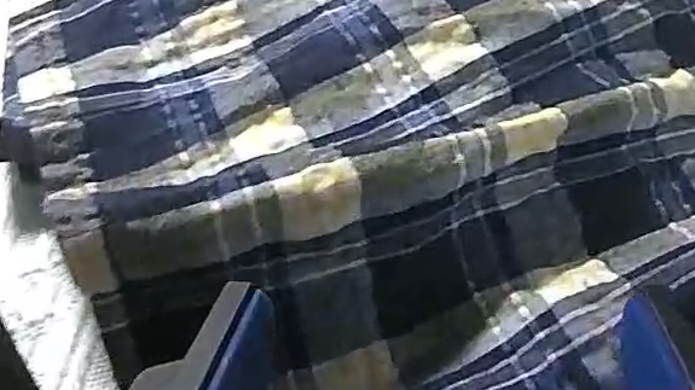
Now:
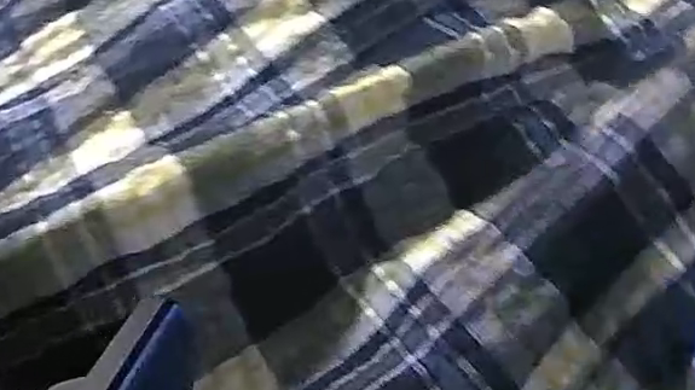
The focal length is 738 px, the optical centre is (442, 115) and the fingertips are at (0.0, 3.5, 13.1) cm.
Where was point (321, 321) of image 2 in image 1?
[449, 328]
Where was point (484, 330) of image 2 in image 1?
[598, 363]
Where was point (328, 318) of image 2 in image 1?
[456, 327]
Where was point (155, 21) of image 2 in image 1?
[319, 24]
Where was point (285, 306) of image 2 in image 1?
[421, 309]
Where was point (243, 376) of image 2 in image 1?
[367, 366]
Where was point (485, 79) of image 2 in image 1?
[627, 131]
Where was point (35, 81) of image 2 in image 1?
[191, 61]
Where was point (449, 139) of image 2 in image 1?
[588, 183]
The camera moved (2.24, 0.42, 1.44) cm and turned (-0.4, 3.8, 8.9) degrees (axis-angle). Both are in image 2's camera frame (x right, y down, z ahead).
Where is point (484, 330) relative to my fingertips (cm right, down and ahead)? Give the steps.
In image 1: (598, 363)
Lens distortion: too large to triangulate
Depth: about 12.8 cm
Right of the camera = (x - centre x) * depth / focal length = (484 - 442) * 12.8 / 738 = 0.7 cm
Down from the camera = (y - centre y) * depth / focal length = (330 - 115) * 12.8 / 738 = 3.7 cm
From the fingertips = (right, down, depth) - fingertips = (0.7, 3.7, 12.8) - (0.0, 3.5, 13.1) = (0.7, 0.2, -0.3) cm
Between the fingers? yes
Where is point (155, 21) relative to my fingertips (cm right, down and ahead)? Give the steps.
In image 1: (319, 24)
Lens distortion: too large to triangulate
Depth: about 16.6 cm
Right of the camera: about -6.9 cm
Down from the camera: about -2.3 cm
From the fingertips = (right, down, depth) - fingertips = (-6.9, -2.3, 16.6) - (0.0, 3.5, 13.1) = (-6.9, -5.8, 3.5) cm
Between the fingers? no
